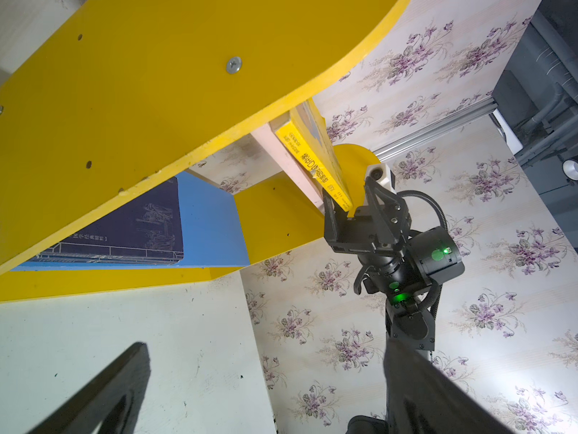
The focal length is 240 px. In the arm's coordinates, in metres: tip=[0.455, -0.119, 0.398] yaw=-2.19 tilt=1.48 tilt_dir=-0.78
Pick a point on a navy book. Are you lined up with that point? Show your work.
Navy book: at (138, 234)
Going straight down, the gripper lands: left of the image
Offset right in the image ≈ 0.014 m
Offset up in the image ≈ 0.197 m
Image right, in the arm's axes = (cos(yaw), sin(yaw)) = (cos(-2.19), sin(-2.19)) = (-0.580, -0.814)
Image up, in the arm's axes = (-sin(yaw), cos(yaw)) = (0.814, -0.580)
Move = offset right · image right + offset up · image up = 0.014 · (-0.580, -0.814) + 0.197 · (0.814, -0.580) = (0.152, -0.126) m
Goal = tip + move = (0.455, -0.119) + (0.152, -0.126) = (0.607, -0.245) m
Distance to move = √(0.152² + (-0.126)²) = 0.197 m
Lined up (within 0.02 m)? 0.197 ≥ 0.02, so no
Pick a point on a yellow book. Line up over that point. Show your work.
Yellow book: at (299, 130)
Going straight down, the gripper lands: left of the image
Offset right in the image ≈ -0.023 m, ignoring height (the point only appears right of the landing spot because of the viewpoint)
Offset up in the image ≈ 0.120 m
Image right, in the arm's axes = (cos(yaw), sin(yaw)) = (cos(-2.19), sin(-2.19)) = (-0.580, -0.814)
Image up, in the arm's axes = (-sin(yaw), cos(yaw)) = (0.814, -0.580)
Move = offset right · image right + offset up · image up = -0.023 · (-0.580, -0.814) + 0.120 · (0.814, -0.580) = (0.111, -0.051) m
Goal = tip + move = (0.455, -0.119) + (0.111, -0.051) = (0.566, -0.170) m
Distance to move = √(0.111² + (-0.051)²) = 0.122 m
Lined up before the move (within 0.02 m)? 0.122 ≥ 0.02, so no
